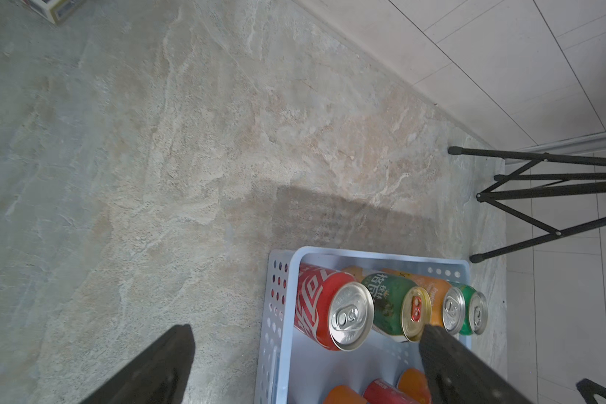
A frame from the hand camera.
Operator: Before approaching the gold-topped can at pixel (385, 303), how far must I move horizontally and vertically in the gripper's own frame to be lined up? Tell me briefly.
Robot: Shift 8.2 centimeters right and 12.8 centimeters down.
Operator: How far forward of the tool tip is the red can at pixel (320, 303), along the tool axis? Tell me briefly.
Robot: Around 8.5 centimeters forward.
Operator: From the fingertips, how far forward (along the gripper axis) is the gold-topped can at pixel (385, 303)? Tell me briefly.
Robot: The gold-topped can at pixel (385, 303) is 12.2 centimeters ahead.
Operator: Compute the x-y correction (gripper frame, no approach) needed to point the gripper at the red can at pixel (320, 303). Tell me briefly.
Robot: You'd move 1.1 centimeters right and 8.3 centimeters down.
